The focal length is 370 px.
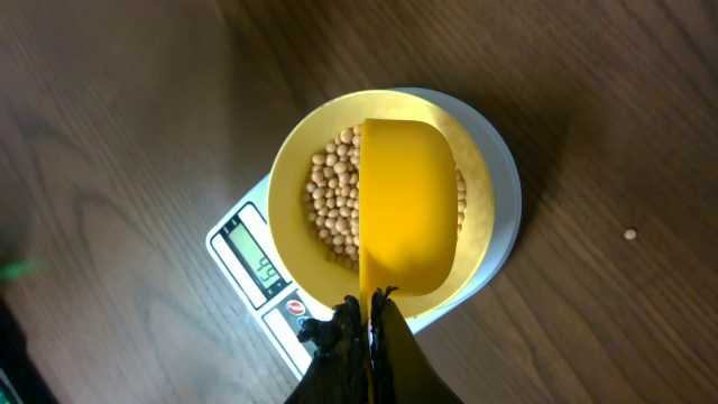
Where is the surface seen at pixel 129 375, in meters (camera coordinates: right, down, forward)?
(-0.210, 0.163, 0.335)

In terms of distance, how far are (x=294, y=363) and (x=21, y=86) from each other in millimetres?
374

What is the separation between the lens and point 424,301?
187 millimetres

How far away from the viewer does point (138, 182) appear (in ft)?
1.060

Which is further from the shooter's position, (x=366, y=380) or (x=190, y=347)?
(x=190, y=347)

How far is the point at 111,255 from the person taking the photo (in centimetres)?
33.4

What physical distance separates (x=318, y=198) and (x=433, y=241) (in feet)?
0.385

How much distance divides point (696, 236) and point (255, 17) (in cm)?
34.0

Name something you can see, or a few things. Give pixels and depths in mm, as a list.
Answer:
- bright yellow scoop (406, 202): 113 mm

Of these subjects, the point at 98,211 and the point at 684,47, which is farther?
the point at 98,211

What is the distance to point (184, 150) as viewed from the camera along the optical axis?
30.9cm

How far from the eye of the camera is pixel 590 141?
0.233 metres

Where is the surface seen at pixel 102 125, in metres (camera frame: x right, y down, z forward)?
(-0.232, -0.069, 0.330)

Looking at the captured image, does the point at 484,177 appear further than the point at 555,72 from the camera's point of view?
No

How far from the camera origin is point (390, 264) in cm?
11.0

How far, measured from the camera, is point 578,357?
0.787 feet

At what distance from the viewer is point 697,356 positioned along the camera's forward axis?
22.3 cm

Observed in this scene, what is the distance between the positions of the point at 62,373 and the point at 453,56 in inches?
18.15
